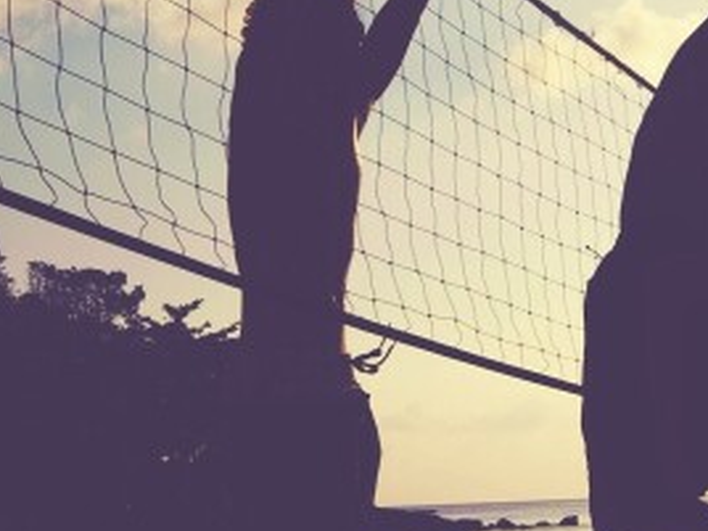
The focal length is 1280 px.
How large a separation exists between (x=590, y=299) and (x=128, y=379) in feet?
137

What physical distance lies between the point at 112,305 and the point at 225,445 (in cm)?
4595

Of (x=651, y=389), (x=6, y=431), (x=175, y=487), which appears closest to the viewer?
(x=651, y=389)

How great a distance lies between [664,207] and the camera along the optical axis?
279 cm

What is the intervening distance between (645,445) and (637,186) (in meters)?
0.56

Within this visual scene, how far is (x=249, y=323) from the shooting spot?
295 centimetres

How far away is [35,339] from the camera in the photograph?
4012 cm

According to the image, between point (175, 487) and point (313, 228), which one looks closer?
point (313, 228)

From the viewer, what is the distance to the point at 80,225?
2.72 m

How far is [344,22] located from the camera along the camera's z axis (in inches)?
117

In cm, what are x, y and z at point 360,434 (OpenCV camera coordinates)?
(1, 37, 280)

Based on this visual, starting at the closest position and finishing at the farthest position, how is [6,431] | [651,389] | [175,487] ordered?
1. [651,389]
2. [6,431]
3. [175,487]

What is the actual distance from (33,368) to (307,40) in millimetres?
38374

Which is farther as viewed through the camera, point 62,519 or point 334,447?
point 62,519

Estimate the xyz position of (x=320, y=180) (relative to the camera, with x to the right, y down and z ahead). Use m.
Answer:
(-0.08, -0.19, 2.89)

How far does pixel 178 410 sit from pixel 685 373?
1696 inches

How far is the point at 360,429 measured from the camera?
110 inches

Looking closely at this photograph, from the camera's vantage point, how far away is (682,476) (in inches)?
106

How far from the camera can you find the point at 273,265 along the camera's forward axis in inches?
114

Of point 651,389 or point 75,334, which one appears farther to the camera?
point 75,334

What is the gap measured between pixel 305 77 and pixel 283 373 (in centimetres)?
68

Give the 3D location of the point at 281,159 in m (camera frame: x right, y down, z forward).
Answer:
(-0.17, -0.24, 2.89)

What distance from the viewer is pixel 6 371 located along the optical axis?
38.9 meters
